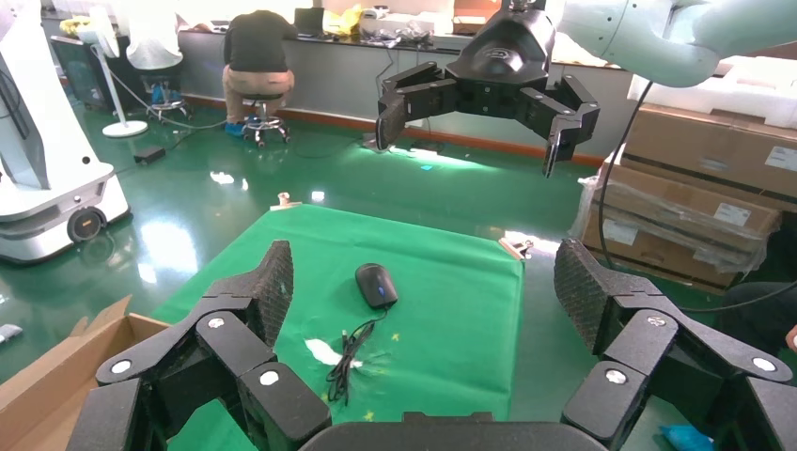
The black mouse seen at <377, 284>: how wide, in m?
0.057 meters
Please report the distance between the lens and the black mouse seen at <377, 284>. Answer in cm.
70.1 centimeters
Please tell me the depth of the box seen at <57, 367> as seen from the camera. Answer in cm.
52.0 centimeters
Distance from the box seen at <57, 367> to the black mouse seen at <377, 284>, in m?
0.448 meters
